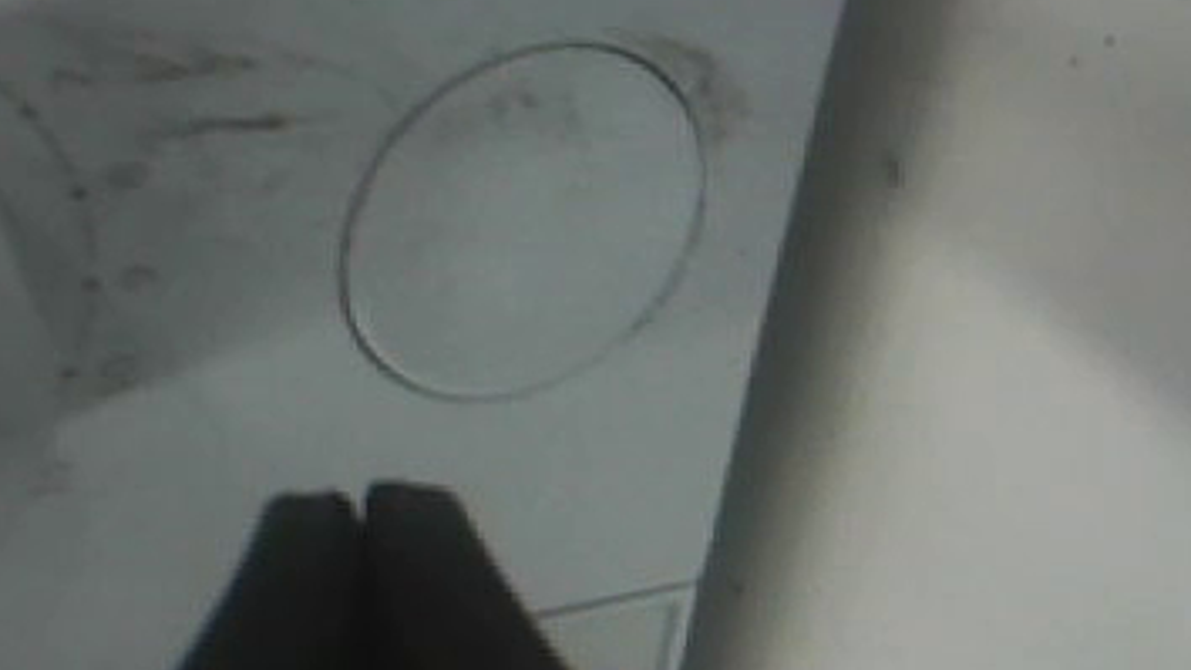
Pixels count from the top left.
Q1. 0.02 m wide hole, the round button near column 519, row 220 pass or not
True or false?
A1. False.

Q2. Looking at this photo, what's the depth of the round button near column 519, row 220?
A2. Along the camera's viewing axis, the round button near column 519, row 220 is 146 mm out.

